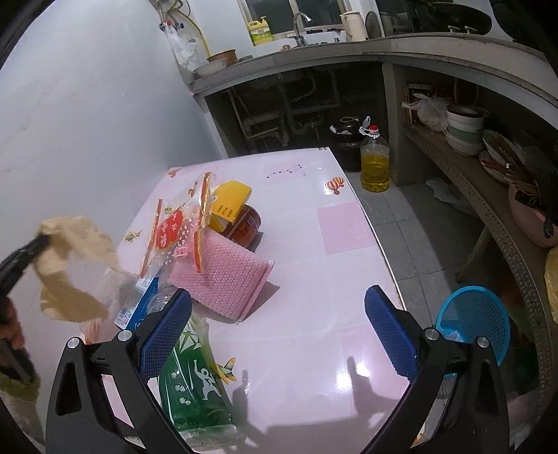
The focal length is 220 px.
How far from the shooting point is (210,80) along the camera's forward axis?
897 millimetres

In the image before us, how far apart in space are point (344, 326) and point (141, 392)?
0.20 meters

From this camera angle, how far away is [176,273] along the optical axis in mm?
231

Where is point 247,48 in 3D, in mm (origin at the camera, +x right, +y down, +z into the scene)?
(-211, -1330, 1116)

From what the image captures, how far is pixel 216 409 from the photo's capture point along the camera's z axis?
127mm

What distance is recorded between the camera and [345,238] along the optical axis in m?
0.29

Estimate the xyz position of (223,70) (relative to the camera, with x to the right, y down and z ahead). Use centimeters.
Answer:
(-27.3, -84.1, 85.8)

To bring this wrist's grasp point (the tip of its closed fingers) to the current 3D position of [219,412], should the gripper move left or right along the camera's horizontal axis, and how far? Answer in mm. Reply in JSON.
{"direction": "left", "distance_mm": 48}

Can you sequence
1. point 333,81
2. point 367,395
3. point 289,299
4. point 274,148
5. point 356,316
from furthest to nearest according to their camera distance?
point 274,148 > point 333,81 > point 289,299 > point 356,316 > point 367,395

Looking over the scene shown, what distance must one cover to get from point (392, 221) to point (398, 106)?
53.2 cm

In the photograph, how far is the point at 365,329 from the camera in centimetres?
19.1

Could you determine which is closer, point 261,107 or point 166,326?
point 166,326

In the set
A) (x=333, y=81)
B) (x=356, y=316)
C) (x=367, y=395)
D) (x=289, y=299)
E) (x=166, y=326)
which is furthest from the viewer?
(x=333, y=81)

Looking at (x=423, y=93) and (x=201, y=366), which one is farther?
(x=423, y=93)

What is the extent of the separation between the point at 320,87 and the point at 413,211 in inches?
36.96

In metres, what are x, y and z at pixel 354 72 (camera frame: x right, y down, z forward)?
(0.498, -1.013, 1.017)

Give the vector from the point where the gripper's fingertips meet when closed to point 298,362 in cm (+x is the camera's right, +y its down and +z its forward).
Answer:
(2.1, 9.5, 5.8)

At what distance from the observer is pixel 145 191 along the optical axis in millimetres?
631

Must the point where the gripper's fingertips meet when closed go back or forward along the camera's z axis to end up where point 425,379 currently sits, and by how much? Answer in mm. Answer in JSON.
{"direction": "back", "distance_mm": 88}

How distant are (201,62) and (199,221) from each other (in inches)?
55.30

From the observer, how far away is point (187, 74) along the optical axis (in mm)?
871

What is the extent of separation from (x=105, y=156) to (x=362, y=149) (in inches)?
43.02

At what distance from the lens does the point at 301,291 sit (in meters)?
0.25

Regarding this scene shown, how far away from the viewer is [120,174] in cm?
51.8

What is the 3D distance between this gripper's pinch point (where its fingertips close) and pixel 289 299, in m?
0.12

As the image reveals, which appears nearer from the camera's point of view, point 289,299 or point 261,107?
point 289,299

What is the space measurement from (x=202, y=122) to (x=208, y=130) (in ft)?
0.23
